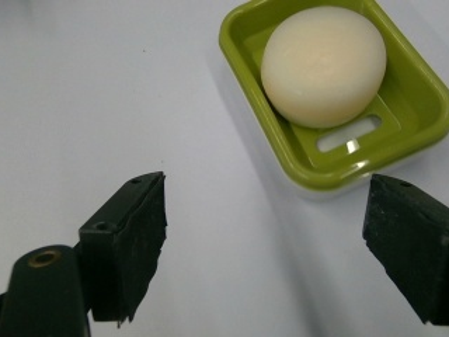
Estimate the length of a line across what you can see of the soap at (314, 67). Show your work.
Physical size: about 6.4 cm
Edges: (261, 67), (385, 67)
Size in the image = 385 - 261 = 124 px
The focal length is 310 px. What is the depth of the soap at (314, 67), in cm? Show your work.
Depth = focal length * physical size / size in the image = 310 * 6.4 / 124 = 16.0 cm
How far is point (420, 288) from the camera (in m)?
0.07
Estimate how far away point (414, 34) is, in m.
0.21
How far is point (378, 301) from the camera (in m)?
0.16
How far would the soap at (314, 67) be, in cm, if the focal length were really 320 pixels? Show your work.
Depth = focal length * physical size / size in the image = 320 * 6.4 / 124 = 16.5 cm
